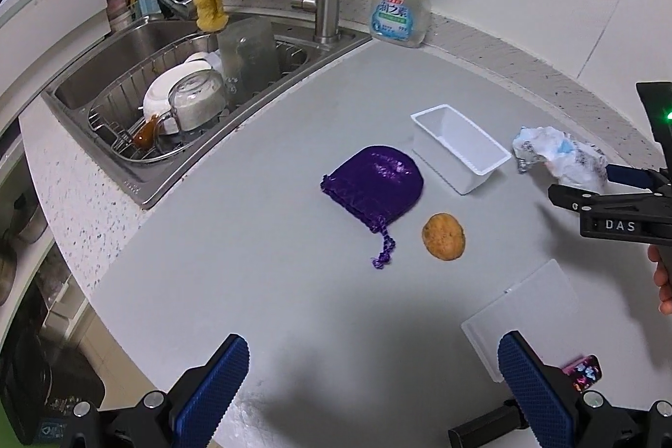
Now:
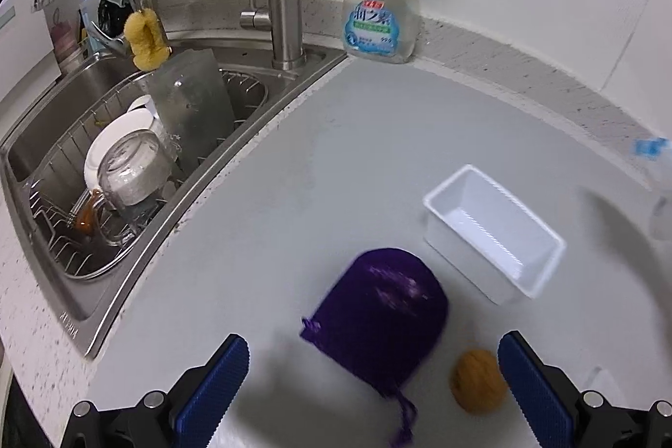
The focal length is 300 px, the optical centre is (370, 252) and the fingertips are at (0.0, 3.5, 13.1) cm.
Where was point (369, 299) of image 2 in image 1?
[370, 169]
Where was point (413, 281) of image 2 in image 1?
[400, 163]
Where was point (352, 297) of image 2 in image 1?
[358, 167]
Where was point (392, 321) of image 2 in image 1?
[383, 184]
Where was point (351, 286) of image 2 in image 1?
[358, 161]
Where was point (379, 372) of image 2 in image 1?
[371, 214]
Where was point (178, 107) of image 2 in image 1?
[240, 58]
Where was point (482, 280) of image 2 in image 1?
[450, 173]
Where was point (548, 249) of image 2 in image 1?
[499, 157]
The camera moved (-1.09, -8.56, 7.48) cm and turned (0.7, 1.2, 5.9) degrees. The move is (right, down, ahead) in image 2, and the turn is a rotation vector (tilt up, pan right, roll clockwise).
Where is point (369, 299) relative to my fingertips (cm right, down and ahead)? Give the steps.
In image 1: (370, 169)
Lens distortion: small
Corrected for the turn = (370, 169) rotated by (-0.7, -1.2, -5.9) degrees = (355, 174)
Parallax in y = 174 - 299 = -125 px
Pixels from centre = 174 - 252 = -78 px
Depth = (focal length × move down - pixels from centre × move ahead) / parallax = (300 × (-8.56) - (-78) × 7.48) / (-125) = (-2568 - (-583.44)) / (-125) = -1984.56 / (-125) = 15.9 cm
Right of the camera = (x - centre x) × depth / focal length = (369 - 370) × 15.9 / 300 = -0.1 cm
Down from the camera = (y - centre y) × depth / focal length = (299 - 252) × 15.9 / 300 = 2.5 cm
From the fingertips = (right, down, depth) - fingertips = (-0.1, 2.5, 15.9) - (0.0, 3.5, 13.1) = (-0.1, -1.0, 2.8) cm
Between the fingers? no
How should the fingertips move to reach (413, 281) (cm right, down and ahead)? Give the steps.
In image 1: (400, 163)
Lens distortion: small
Corrected for the turn = (400, 163) rotated by (-0.7, -1.2, -5.9) degrees = (385, 165)
Parallax in y = 165 - 281 = -116 px
Pixels from centre = 165 - 252 = -87 px
Depth = (focal length × move down - pixels from centre × move ahead) / parallax = (300 × (-8.56) - (-87) × 7.48) / (-116) = (-2568 - (-650.76)) / (-116) = -1917.24 / (-116) = 16.5 cm
Right of the camera = (x - centre x) × depth / focal length = (413 - 370) × 16.5 / 300 = 2.4 cm
Down from the camera = (y - centre y) × depth / focal length = (281 - 252) × 16.5 / 300 = 1.6 cm
From the fingertips = (right, down, depth) - fingertips = (2.4, 1.6, 16.5) - (0.0, 3.5, 13.1) = (2.4, -1.9, 3.4) cm
Between the fingers? no
